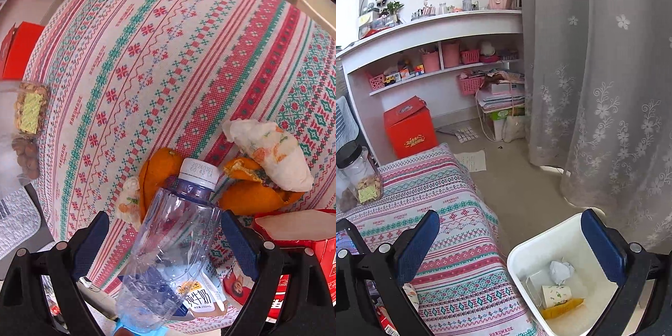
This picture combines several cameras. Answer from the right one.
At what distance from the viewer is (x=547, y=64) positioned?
53.2cm

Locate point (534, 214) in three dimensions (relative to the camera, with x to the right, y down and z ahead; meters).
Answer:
(0.121, 0.185, 0.665)

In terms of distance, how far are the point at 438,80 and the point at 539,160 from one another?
2.835ft

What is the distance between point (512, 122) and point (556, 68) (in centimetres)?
43.7

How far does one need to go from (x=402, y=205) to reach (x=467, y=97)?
1.004m

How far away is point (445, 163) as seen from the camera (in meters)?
0.504

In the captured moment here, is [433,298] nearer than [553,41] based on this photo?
Yes

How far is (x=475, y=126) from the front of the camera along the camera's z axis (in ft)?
3.958

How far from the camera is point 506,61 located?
3.086 feet

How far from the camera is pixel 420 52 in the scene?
0.778 m

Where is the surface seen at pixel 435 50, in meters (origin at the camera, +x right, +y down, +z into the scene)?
(-0.412, -0.684, 0.797)

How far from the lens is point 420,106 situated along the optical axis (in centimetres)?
80.7

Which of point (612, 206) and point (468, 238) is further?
point (612, 206)

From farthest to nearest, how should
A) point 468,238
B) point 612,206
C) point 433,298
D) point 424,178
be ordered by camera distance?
point 612,206 > point 424,178 > point 468,238 > point 433,298

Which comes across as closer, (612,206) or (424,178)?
(424,178)

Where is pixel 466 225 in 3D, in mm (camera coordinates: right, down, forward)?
(-80, 121, 350)

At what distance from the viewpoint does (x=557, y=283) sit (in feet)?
1.448

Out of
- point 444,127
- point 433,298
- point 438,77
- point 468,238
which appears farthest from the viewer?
point 444,127

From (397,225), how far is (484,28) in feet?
2.689

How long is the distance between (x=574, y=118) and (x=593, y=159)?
218 mm

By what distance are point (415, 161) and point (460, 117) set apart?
2.708 ft

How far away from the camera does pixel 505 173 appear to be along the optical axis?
847mm

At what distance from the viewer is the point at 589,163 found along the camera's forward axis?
49.5 centimetres
